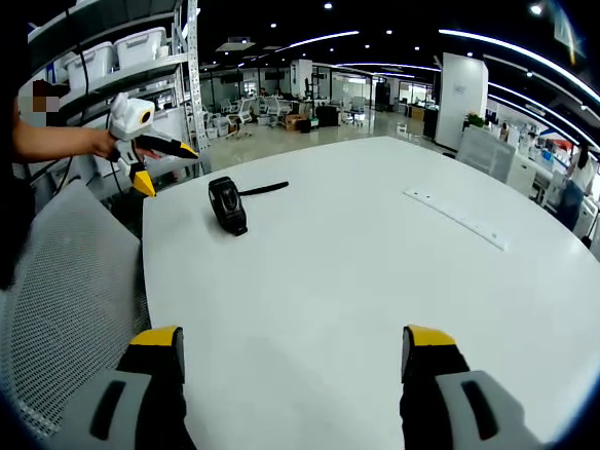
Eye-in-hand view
[request] i need the depth for the tape measure located at (227, 205)
Tell me briefly.
[reply] 0.4 metres, roughly.
[request] Depth estimate for the point at (199, 231), please. Tell me briefly.
[reply] It's roughly 0.4 metres from the lens.
[request] Distance, the point at (352, 81) to the tape measure located at (227, 205)? Tell me briefly.
[reply] That's roughly 6.9 metres.
